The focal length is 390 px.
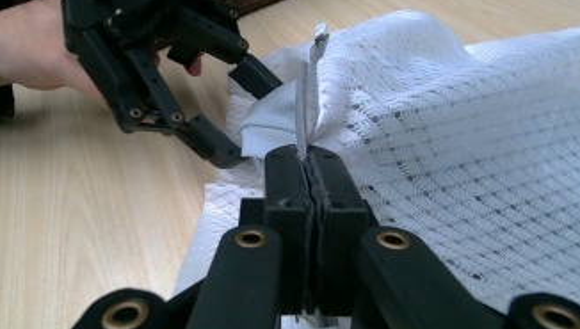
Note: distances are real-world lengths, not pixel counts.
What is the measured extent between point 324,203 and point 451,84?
0.420 feet

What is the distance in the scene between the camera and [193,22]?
22.6cm

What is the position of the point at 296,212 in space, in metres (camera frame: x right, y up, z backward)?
(0.001, -0.009, -0.077)

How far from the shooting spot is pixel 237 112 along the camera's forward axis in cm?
27.9

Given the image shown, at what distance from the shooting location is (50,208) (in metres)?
0.256

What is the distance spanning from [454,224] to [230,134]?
0.507ft

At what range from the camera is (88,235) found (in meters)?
0.238

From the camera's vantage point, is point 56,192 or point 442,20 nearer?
point 56,192

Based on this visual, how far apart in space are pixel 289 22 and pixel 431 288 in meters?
0.336

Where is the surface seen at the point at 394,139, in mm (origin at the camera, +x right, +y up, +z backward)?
(44, 11, -167)

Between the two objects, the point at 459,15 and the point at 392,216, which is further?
the point at 459,15

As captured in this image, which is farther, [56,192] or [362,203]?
[56,192]

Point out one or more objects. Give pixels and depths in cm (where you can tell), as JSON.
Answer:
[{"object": "garment", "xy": [267, 125], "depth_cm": 20.4}, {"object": "mesh bag", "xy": [507, 157]}]

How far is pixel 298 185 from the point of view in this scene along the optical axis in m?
0.086

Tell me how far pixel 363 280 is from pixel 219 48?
204 millimetres

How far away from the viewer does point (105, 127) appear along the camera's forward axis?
302 millimetres

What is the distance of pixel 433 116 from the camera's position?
0.174m

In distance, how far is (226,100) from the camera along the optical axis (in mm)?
300
